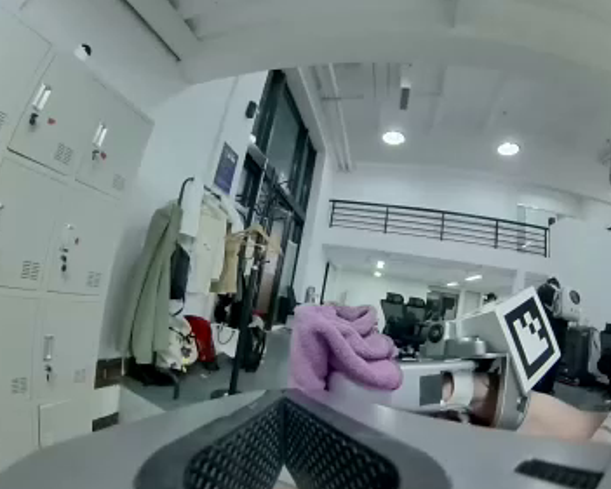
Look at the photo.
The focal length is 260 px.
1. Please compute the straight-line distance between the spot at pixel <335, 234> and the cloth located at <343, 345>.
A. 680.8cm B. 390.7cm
A
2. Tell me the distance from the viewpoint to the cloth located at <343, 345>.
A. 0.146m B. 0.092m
A
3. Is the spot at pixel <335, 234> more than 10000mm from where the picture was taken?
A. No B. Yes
A
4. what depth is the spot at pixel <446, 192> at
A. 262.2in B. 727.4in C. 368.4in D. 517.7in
A
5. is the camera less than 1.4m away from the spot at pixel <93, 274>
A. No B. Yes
B
